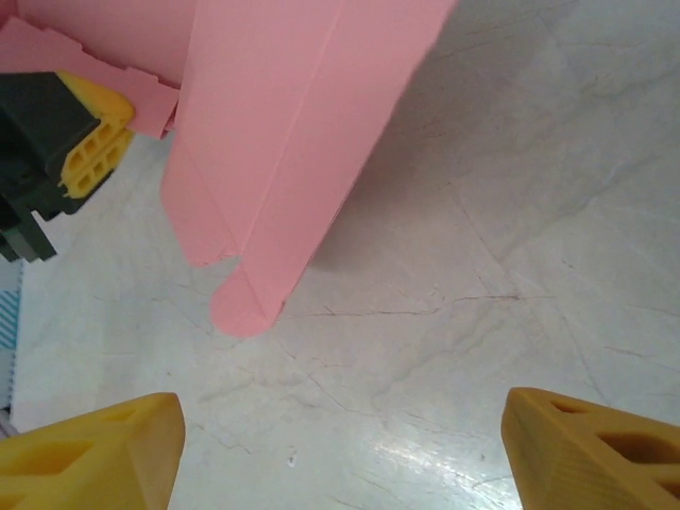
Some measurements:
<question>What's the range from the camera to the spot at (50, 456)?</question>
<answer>7 cm</answer>
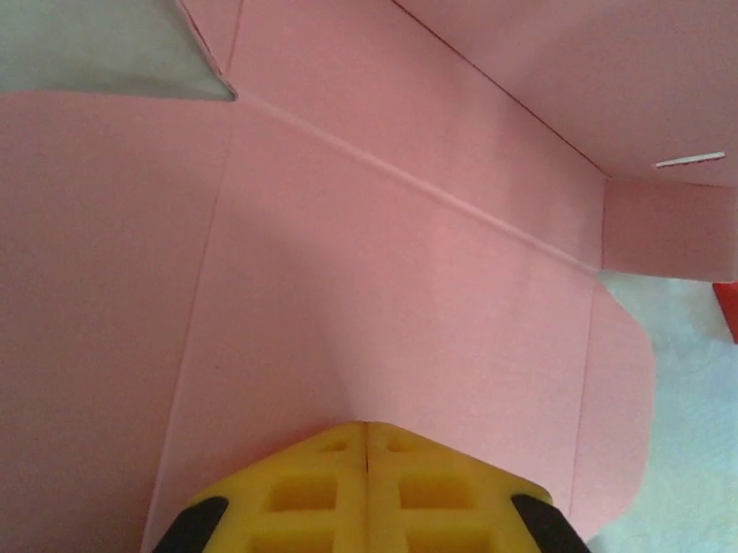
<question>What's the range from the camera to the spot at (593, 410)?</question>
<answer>17 cm</answer>
